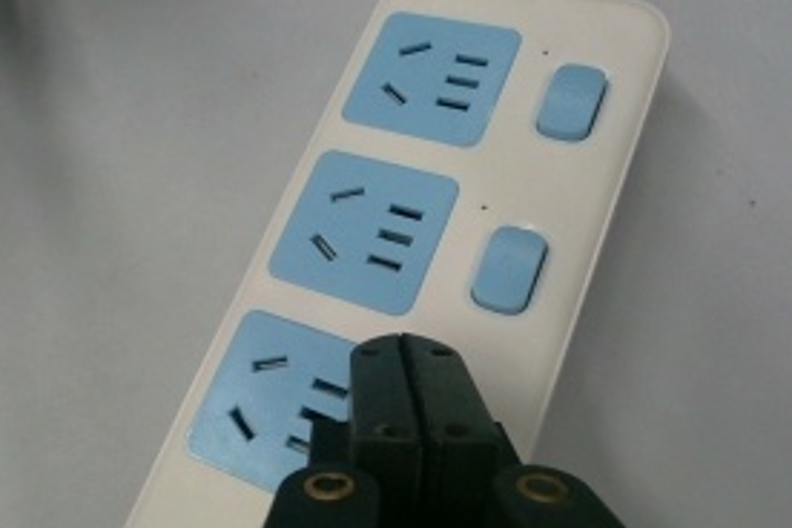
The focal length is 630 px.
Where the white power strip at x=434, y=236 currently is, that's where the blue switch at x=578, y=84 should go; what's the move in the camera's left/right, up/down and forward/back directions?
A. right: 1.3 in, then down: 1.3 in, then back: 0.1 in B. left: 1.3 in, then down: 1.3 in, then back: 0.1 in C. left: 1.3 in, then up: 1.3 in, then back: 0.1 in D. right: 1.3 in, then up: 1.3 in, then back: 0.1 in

B. left: 1.3 in, then down: 1.3 in, then back: 0.1 in

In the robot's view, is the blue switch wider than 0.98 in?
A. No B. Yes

A. No

